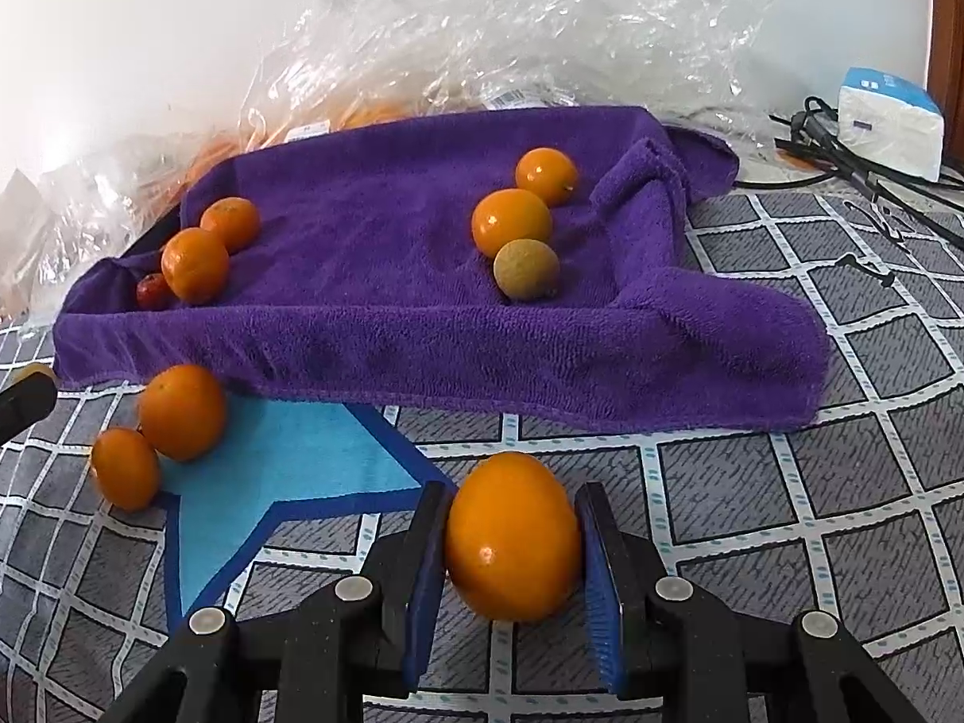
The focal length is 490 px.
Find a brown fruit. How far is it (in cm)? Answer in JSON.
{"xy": [524, 268], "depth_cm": 18.2}
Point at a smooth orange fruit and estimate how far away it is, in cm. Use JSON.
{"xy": [512, 536], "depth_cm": 9.4}
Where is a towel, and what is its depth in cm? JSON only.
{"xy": [425, 340], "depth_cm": 14.6}
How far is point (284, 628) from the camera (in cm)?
6.7
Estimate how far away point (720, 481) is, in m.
0.131
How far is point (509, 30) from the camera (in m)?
0.324
